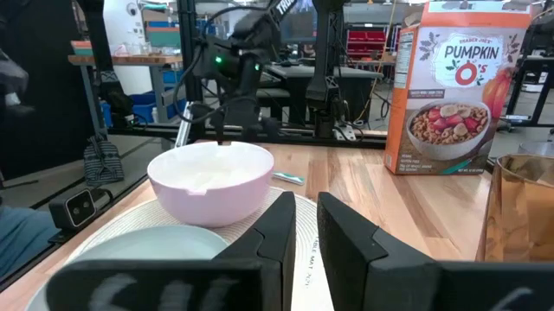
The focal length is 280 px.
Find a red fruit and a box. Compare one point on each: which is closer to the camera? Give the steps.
Red fruit: at (454, 119), depth ~ 56.8 cm
Box: at (459, 48), depth ~ 51.4 cm
Comparison: 51.4 < 56.8
Closer to the camera: box
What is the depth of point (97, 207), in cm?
45.1
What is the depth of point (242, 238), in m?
0.070
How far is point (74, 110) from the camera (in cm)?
276.3
